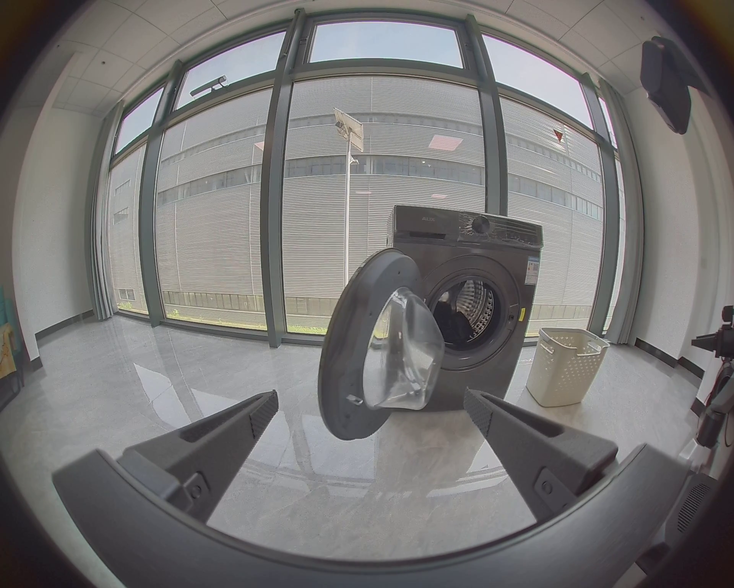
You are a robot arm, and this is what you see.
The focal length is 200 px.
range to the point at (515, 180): 103.7 centimeters
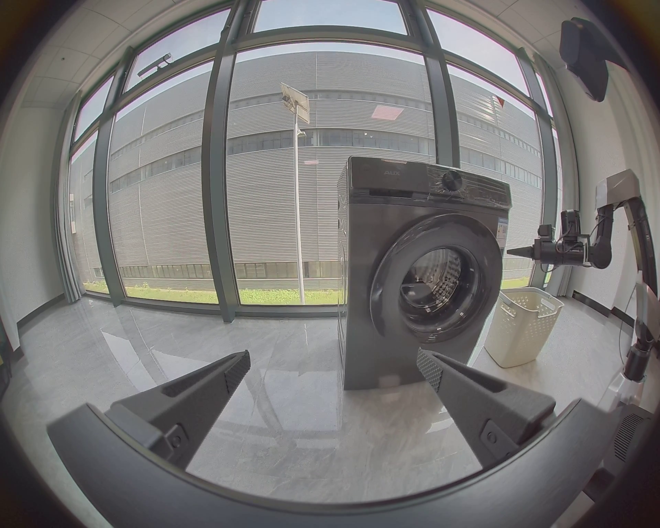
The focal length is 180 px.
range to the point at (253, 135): 90.7 centimeters
